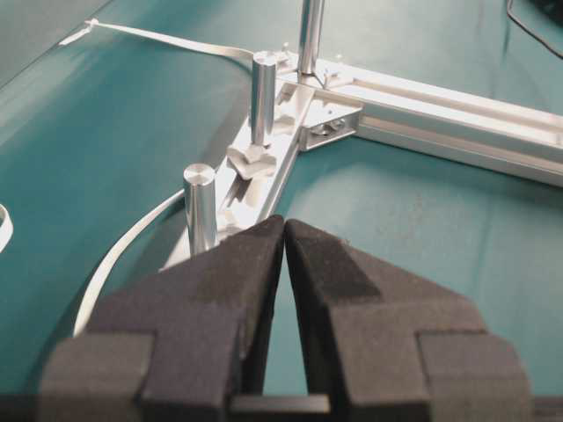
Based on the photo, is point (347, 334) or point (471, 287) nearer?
point (347, 334)

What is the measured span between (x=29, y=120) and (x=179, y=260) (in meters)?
0.169

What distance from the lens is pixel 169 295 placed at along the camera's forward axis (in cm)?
10.1

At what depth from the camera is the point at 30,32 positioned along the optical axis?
386mm

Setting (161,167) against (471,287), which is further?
(161,167)

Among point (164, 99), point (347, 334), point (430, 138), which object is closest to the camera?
point (347, 334)

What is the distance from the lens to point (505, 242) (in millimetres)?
304

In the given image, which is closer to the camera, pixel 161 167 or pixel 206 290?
pixel 206 290

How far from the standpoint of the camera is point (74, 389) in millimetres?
73

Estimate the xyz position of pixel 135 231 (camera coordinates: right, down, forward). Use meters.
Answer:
(-0.070, 0.012, 0.289)

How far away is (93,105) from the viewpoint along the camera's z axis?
35.7 cm

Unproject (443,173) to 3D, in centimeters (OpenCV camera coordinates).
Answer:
(10.4, -2.0, 33.6)

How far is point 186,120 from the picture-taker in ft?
1.161

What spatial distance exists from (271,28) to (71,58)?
0.492 ft

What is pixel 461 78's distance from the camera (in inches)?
15.92

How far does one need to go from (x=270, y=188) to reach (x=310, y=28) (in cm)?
10.2

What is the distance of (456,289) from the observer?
281 millimetres

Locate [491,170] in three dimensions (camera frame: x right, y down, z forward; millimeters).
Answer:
(134, -22, 341)

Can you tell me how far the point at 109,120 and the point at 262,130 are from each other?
116 mm

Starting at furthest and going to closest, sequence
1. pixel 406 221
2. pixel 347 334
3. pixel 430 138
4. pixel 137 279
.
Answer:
pixel 430 138 > pixel 406 221 > pixel 137 279 > pixel 347 334

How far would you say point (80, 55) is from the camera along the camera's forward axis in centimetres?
39.3

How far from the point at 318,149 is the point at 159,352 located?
26.3 centimetres

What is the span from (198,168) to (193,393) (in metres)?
0.128
